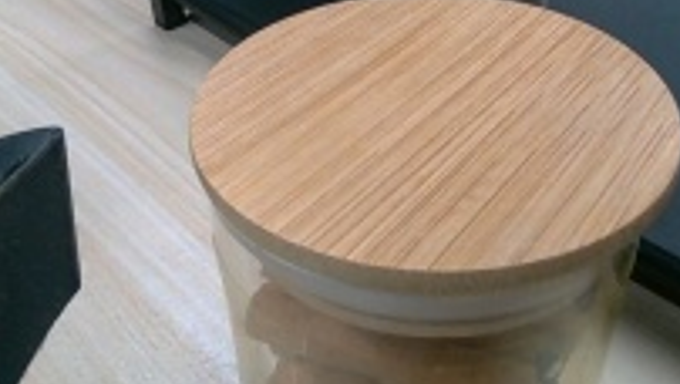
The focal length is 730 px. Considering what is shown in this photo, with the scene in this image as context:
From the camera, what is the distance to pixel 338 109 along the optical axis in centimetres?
10.2

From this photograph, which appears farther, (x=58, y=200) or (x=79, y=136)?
(x=79, y=136)

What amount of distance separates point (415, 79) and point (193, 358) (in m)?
0.09

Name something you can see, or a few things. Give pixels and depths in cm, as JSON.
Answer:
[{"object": "cinnamon jar", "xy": [435, 261], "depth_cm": 8.0}]

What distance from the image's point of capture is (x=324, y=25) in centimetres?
12.0

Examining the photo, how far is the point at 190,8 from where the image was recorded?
0.925 feet

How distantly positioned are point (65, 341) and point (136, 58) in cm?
13.5

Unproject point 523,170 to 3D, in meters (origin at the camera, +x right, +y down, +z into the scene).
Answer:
(0.022, -0.003, 0.090)

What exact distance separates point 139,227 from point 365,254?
0.14 metres

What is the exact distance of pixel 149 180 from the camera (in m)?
0.22

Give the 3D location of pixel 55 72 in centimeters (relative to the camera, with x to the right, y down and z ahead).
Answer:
(-10.7, -4.5, 27.1)

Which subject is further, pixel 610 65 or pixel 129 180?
pixel 129 180

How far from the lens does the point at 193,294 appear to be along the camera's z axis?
0.18m

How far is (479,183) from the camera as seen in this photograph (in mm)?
89

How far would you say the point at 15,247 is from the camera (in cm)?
7.8

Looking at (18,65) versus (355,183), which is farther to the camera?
(18,65)

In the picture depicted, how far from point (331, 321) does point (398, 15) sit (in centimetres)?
5.6

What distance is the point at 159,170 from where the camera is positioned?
22.3 cm
